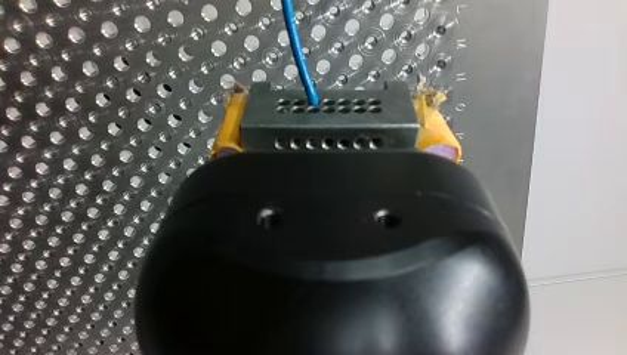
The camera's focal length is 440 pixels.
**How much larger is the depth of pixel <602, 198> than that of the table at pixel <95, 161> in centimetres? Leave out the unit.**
78.0

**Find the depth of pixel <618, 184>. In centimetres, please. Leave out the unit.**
106.0

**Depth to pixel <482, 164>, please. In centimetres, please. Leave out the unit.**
30.0

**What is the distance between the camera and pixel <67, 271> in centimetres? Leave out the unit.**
33.6

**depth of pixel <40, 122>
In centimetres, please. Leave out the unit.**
28.4

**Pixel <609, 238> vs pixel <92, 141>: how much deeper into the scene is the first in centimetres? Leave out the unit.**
84.3

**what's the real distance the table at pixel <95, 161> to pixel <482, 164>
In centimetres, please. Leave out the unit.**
26.1

